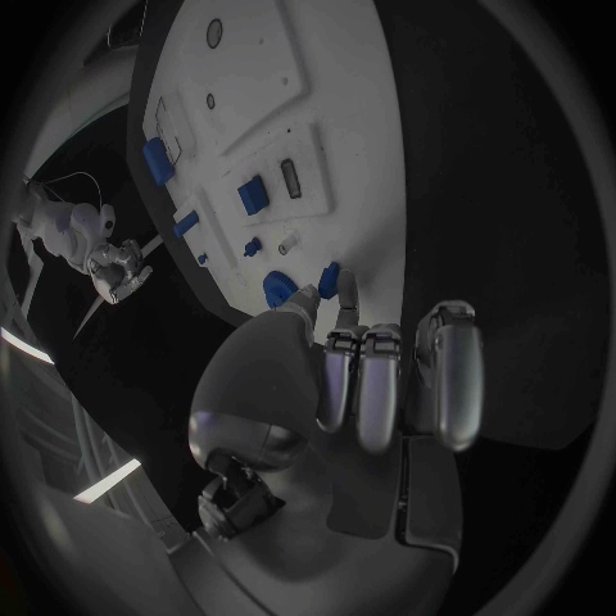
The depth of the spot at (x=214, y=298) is 489 millimetres.
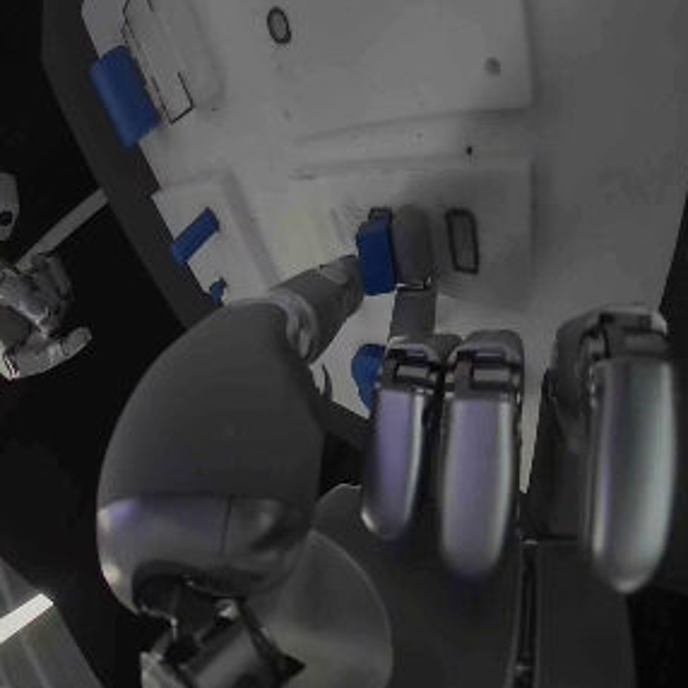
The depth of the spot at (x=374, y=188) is 127 millimetres.
